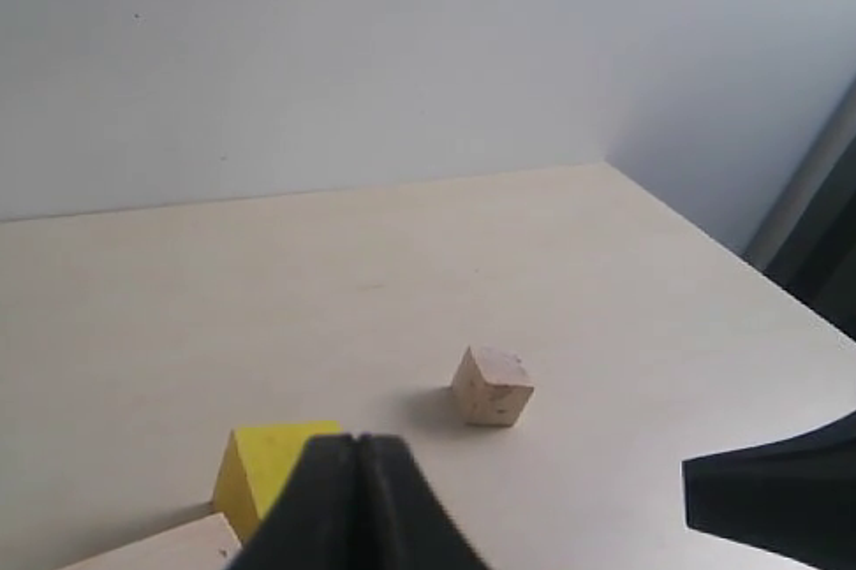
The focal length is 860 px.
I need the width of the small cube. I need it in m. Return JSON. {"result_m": 0.059}
